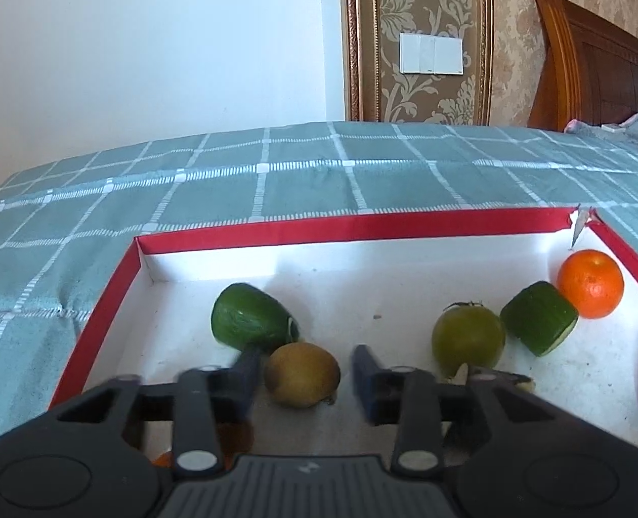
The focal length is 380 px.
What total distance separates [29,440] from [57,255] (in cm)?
27.3

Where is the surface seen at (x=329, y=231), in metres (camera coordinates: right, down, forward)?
(0.006, -0.016, 0.225)

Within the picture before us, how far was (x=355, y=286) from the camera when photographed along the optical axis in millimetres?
219

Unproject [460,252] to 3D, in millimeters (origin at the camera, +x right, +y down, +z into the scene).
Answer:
(92, -4, 233)

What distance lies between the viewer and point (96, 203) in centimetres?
34.7

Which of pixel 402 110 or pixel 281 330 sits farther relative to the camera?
pixel 402 110

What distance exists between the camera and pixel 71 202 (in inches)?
13.97

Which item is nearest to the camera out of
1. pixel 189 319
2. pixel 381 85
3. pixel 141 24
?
pixel 189 319

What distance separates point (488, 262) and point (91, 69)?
0.756 metres

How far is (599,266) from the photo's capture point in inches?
6.93

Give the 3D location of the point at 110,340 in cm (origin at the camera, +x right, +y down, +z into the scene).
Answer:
(-10.6, 4.2, 16.8)

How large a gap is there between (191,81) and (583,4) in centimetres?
128.0

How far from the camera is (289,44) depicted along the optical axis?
0.695 metres

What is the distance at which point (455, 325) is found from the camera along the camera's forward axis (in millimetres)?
156

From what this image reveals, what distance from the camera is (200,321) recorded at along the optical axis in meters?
0.198

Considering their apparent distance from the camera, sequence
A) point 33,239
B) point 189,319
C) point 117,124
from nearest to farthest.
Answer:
point 189,319
point 33,239
point 117,124

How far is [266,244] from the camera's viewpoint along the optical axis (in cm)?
22.3

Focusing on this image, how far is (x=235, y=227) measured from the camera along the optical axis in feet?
0.720

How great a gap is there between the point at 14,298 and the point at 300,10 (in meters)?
0.732

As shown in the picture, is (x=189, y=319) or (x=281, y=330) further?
(x=189, y=319)

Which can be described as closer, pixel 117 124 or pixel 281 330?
pixel 281 330

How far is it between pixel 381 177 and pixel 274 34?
0.512m

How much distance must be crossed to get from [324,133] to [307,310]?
0.343 metres
